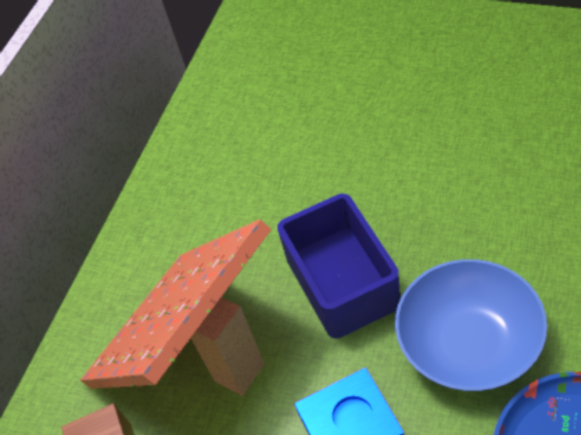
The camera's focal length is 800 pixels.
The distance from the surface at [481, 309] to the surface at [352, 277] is 14 centimeters.
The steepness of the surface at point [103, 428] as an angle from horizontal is 0°.
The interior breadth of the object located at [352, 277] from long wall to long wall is 7 centimeters.
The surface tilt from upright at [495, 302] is 52°.
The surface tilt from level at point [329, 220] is 90°.
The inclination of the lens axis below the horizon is 52°.
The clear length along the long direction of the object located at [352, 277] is 11 centimeters.
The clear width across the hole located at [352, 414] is 4 centimeters.
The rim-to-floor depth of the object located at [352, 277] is 5 centimeters.
